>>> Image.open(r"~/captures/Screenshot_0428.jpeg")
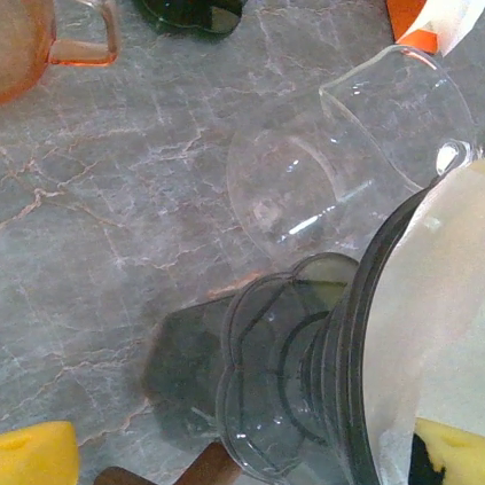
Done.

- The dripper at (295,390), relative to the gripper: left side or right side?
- right
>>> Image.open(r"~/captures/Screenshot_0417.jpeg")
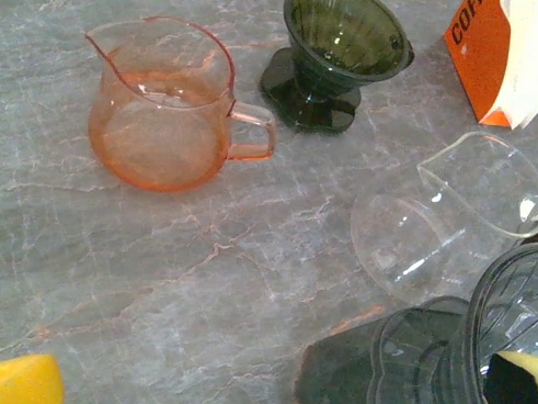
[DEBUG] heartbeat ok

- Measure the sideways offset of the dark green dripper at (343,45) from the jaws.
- right by 0.061 meters
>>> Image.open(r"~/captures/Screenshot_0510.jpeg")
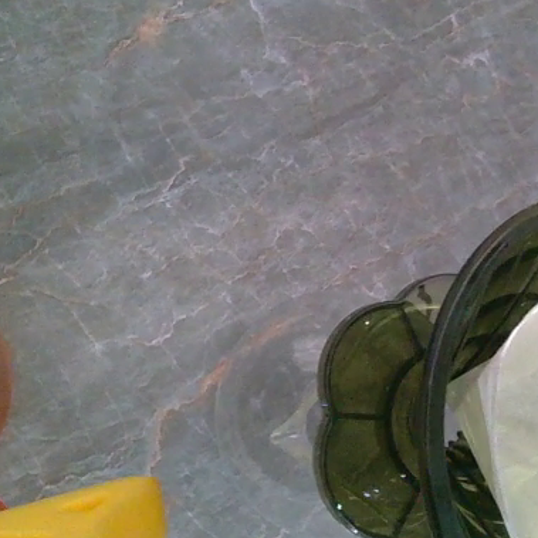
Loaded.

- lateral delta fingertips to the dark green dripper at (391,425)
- right by 0.011 meters
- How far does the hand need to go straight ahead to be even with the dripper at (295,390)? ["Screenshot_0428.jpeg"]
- 0.058 meters
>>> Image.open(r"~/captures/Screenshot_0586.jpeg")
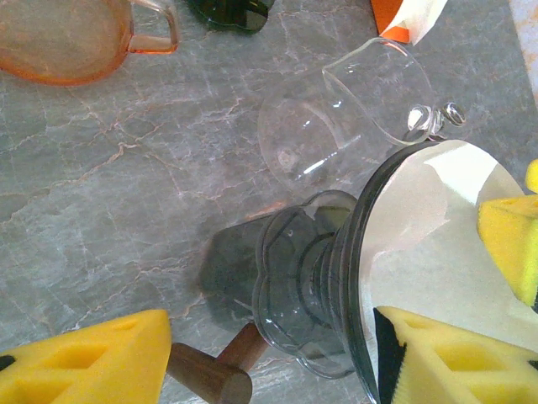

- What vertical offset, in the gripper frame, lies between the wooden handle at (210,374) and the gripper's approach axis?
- down by 0.069 meters
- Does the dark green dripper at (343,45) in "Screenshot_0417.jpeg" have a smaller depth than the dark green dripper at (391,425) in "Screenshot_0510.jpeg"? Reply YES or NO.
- NO
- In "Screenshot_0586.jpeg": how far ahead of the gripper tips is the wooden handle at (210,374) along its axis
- 0.035 meters
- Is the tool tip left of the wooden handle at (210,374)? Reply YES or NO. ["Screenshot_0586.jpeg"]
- NO
